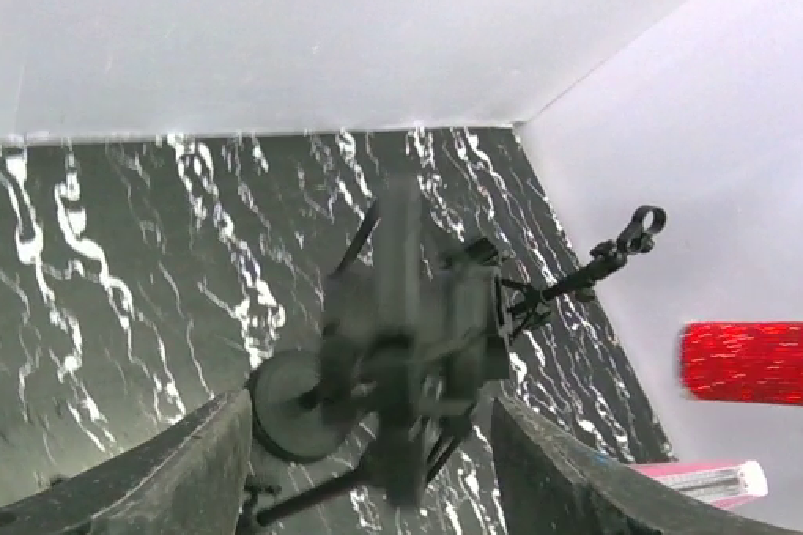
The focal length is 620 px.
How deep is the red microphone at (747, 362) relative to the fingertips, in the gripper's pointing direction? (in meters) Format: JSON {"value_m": 0.089}
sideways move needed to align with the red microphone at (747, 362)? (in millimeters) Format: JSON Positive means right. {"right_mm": 173}
